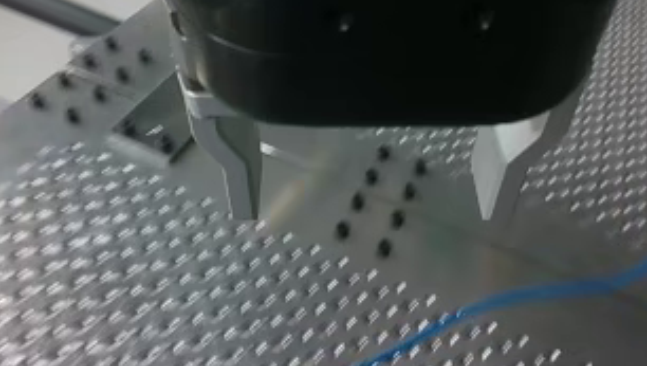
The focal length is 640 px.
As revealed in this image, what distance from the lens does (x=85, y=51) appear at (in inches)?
20.26

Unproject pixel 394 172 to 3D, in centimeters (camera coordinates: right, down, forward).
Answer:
(5.3, -0.8, 48.1)

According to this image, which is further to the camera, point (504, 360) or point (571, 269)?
point (571, 269)

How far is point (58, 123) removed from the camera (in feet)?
1.492

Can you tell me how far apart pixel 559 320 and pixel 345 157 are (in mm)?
185

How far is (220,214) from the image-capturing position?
1.381 ft

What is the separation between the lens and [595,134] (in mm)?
563

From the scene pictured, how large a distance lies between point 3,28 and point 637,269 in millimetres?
1700

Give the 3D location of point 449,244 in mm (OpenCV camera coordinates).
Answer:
(86, 42, 439)

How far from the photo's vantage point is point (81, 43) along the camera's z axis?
646 mm

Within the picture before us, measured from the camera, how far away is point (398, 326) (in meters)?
0.384

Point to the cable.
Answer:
(542,295)

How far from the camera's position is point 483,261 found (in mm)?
433

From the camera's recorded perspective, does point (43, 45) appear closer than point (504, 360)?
No

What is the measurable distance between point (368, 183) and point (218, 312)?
0.155 m

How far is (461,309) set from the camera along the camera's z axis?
401mm

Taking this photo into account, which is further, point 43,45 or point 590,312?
point 43,45

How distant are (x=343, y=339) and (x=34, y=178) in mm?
223
